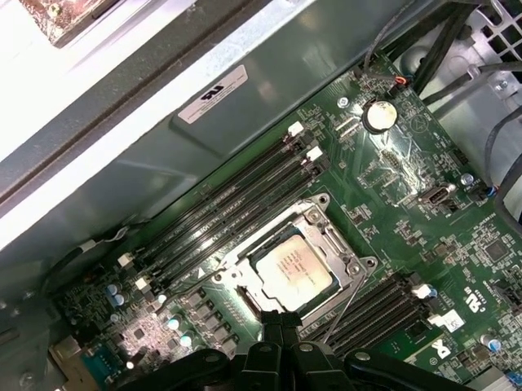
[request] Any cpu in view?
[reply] Yes.
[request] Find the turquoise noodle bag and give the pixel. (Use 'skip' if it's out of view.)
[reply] skip
